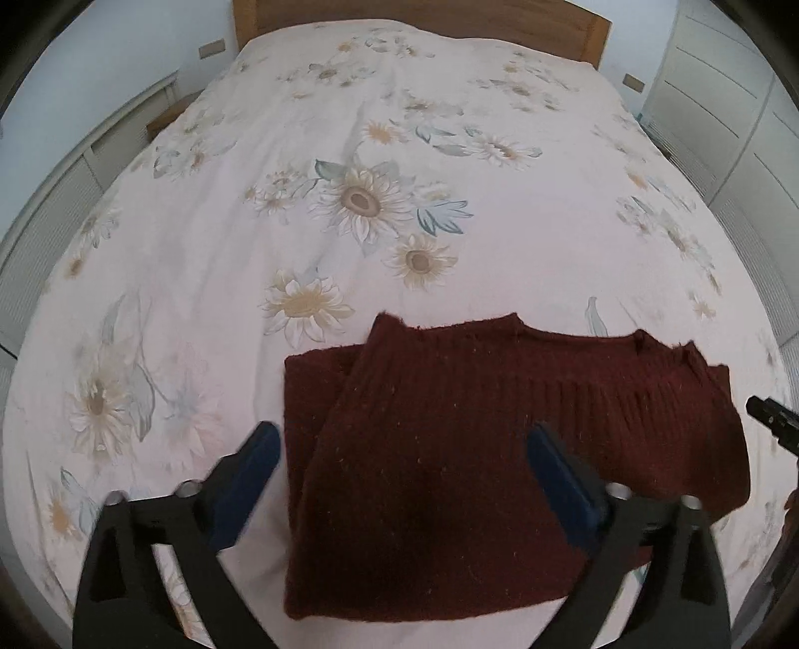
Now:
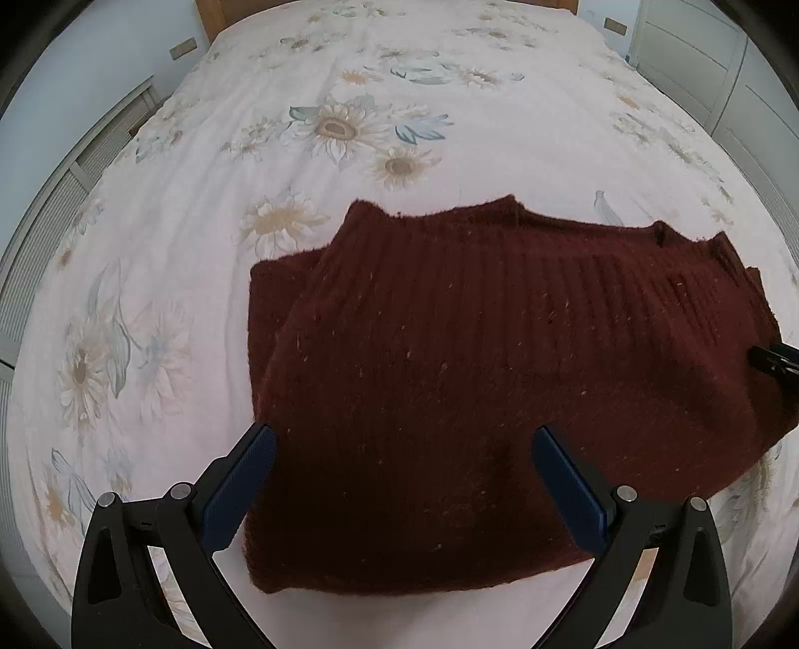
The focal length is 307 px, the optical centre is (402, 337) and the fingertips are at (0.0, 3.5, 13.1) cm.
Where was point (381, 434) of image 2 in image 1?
[397, 514]
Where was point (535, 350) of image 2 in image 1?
[515, 461]
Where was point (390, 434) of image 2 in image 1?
[404, 514]
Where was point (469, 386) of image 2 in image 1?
[463, 482]
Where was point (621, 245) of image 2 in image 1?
[602, 358]
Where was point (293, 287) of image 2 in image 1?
[327, 390]
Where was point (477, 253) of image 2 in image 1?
[479, 373]
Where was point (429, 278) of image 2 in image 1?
[440, 395]
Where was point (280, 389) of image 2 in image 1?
[321, 483]
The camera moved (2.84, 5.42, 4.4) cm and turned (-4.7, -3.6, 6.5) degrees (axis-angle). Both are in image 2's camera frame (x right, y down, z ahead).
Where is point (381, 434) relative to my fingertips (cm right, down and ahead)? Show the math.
In image 1: (397, 514)
Lens distortion: significant, but it mostly cancels in the depth
Corrected for the turn = (397, 514) rotated by (4.7, 3.6, -6.5) degrees = (434, 481)
Shift in x = 434 - 381 = 53 px
Pixels from centre = 434 - 402 = 32 px
Depth = (focal length · move right - pixels from centre · move ahead) / shift = (307 · 2.84 - 32 · 4.4) / 53 = (871.88 - 140.8) / 53 = 731.08 / 53 = 13.8 cm
Right of the camera ≈ -1.0 cm
Down from the camera ≈ 4.5 cm
From the fingertips = (right, down, depth) - fingertips = (-1.0, 4.5, 13.8) - (0.0, 3.5, 13.1) = (-1.0, 1.0, 0.7) cm
Would closing now pinch that exact spot? maybe
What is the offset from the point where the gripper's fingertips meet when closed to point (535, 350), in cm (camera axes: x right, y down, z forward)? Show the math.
In image 1: (515, 461)
Lens distortion: too large to triangulate
Estimated depth ≈ 15.4 cm
Right of the camera ≈ 7.2 cm
Down from the camera ≈ 0.7 cm
From the fingertips = (right, down, depth) - fingertips = (7.2, 0.7, 15.4) - (0.0, 3.5, 13.1) = (7.2, -2.8, 2.3) cm
Would closing now pinch that exact spot? no
